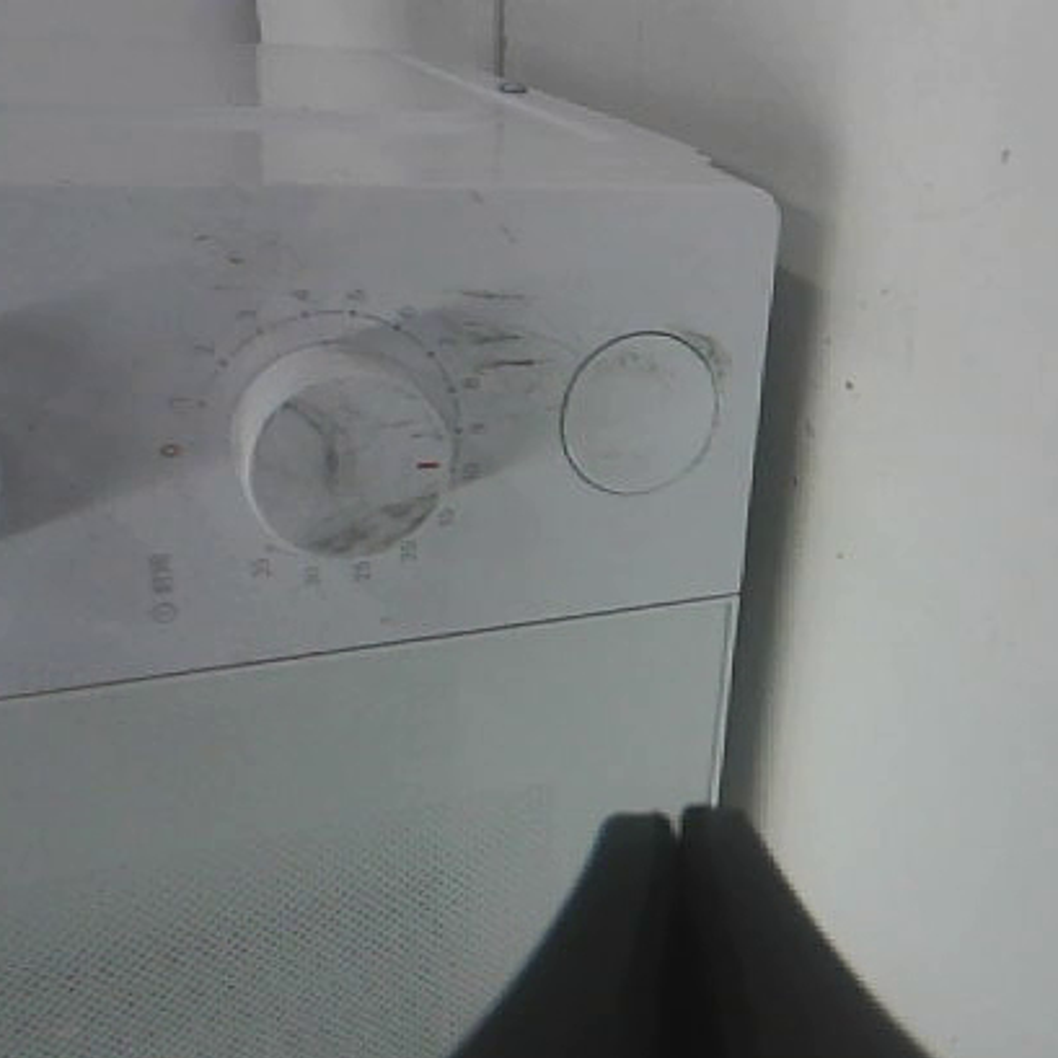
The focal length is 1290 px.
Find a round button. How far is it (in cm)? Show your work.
Position in the image: (637, 425)
Endpoints: (640, 334), (640, 492)
Apparent size = 492 - 334 = 158 px
True size ≈ 3.4 cm
Depth = focal length × true size / apparent size = 1290 × 3.4 / 158 = 27.8 cm
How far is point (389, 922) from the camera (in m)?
0.299
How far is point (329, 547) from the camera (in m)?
0.235
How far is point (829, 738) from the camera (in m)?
0.306
